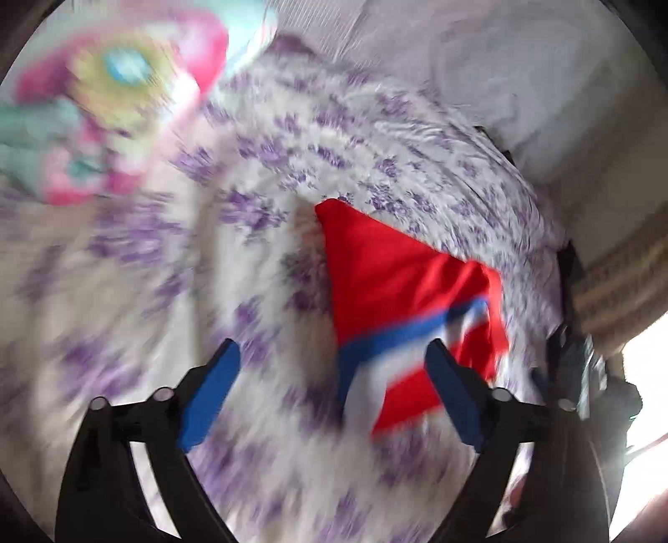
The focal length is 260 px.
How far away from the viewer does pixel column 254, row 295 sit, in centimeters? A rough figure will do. 17 centimeters
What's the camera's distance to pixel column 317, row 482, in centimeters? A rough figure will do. 13 centimeters
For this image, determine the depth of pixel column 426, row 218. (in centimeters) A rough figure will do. 35 centimeters
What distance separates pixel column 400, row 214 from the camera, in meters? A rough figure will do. 0.32 meters
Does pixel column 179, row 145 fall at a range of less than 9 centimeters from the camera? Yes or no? No
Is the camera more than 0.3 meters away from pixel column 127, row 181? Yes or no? No
